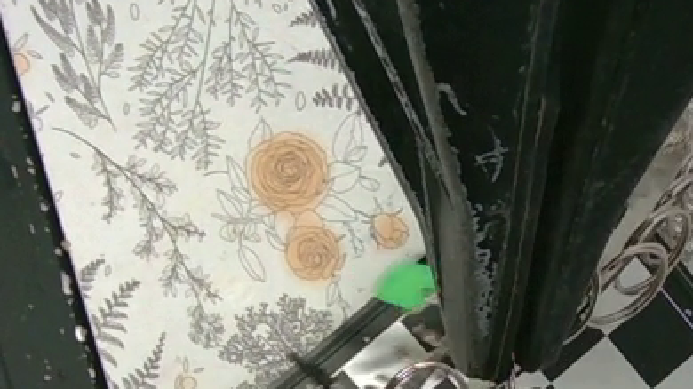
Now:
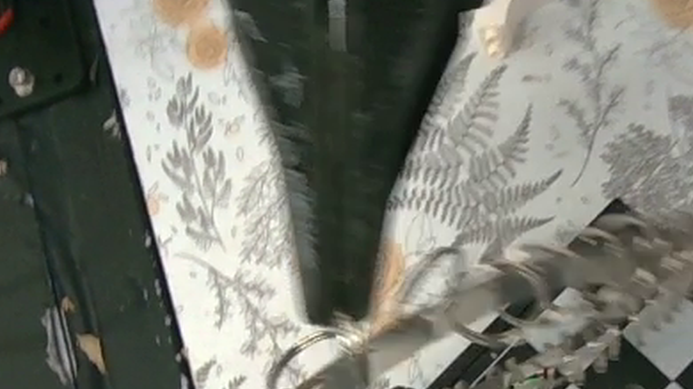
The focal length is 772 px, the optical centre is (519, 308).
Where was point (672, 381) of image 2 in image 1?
[606, 336]
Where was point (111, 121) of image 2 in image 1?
out of view
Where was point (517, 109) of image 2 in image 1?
hidden
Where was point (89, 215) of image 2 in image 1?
out of view
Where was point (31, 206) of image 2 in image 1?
out of view
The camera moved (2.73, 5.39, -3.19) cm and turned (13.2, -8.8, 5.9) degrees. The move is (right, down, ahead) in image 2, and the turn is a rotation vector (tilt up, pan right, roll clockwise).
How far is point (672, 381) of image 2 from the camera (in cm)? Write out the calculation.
In image 1: (606, 336)
Lens distortion: small
Corrected for the turn = (606, 336) rotated by (-13.2, 8.8, -5.9) degrees = (747, 506)
Parallax in y = 506 - 381 = 125 px
Pixels from centre = 506 - 308 = 198 px
Depth = (focal length × move down - pixels from centre × move ahead) / parallax = (772 × 5.39 - 198 × (-3.19)) / 125 = (4161.08 - (-631.62)) / 125 = 4792.7 / 125 = 38.3 cm
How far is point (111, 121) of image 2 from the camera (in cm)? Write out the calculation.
In image 1: out of view, so can't triangulate
Depth by eye ≈ 45.9 cm
